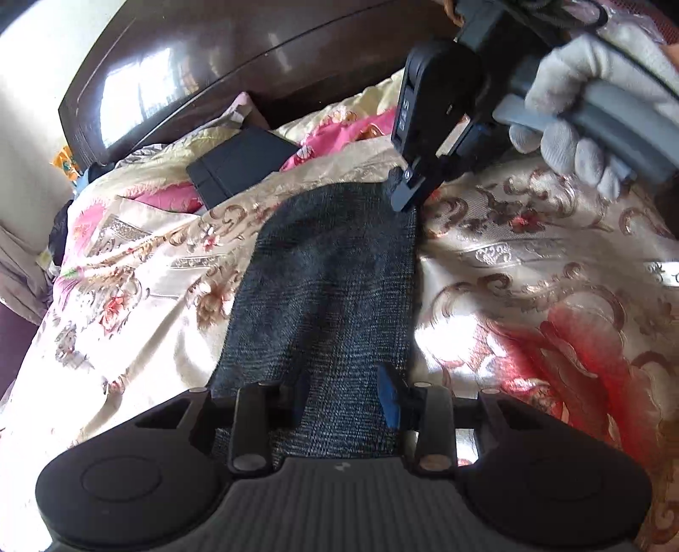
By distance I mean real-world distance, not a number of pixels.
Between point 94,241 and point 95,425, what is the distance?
43.8 cm

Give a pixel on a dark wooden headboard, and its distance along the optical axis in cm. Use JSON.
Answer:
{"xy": [220, 64], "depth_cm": 54.4}

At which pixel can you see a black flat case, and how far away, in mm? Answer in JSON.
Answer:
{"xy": [237, 165], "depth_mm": 461}

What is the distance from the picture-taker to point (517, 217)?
18.9 cm

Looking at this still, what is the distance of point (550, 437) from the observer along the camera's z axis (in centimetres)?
6.0

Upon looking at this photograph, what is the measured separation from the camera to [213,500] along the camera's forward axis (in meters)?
0.046

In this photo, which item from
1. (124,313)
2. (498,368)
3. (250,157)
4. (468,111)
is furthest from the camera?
(250,157)

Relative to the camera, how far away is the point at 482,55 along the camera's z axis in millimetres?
124

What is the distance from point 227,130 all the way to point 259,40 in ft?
0.708

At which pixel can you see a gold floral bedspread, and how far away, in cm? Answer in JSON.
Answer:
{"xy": [531, 271], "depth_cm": 15.8}

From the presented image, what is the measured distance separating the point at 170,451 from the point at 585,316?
0.564 ft

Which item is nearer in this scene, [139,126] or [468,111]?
[468,111]

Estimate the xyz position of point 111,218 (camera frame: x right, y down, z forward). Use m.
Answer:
(-0.488, -0.159, 0.526)

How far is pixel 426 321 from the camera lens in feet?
0.554

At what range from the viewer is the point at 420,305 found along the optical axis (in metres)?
0.179

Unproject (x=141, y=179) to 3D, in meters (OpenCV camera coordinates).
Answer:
(-0.433, -0.246, 0.548)

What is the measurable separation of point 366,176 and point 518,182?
0.508 feet

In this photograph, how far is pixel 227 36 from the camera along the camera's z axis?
485mm

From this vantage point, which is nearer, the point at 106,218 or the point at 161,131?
the point at 106,218

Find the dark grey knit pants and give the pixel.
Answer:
(326, 288)

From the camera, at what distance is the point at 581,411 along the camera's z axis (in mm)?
91
